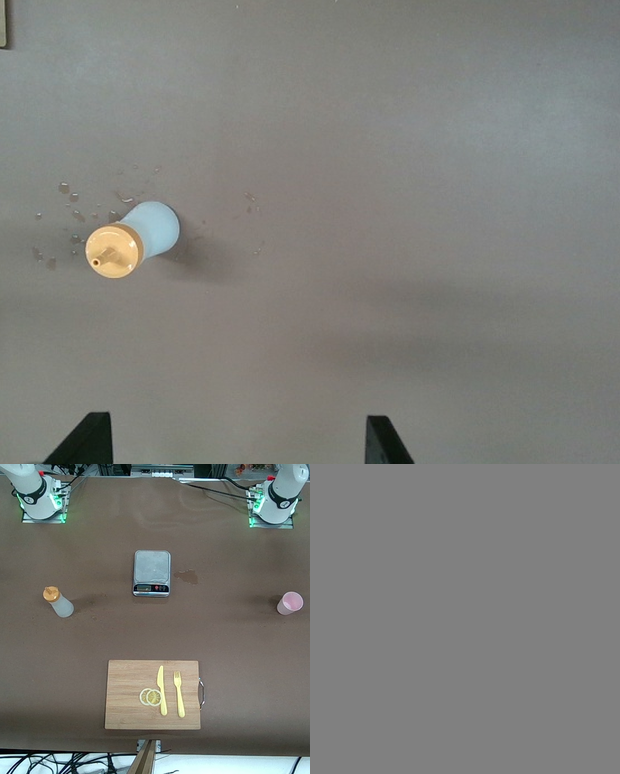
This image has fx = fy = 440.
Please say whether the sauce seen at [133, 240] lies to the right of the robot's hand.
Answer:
No
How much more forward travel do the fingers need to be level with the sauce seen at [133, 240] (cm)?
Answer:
27.3 cm
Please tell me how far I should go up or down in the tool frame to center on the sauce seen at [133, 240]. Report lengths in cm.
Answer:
Up 5.4 cm
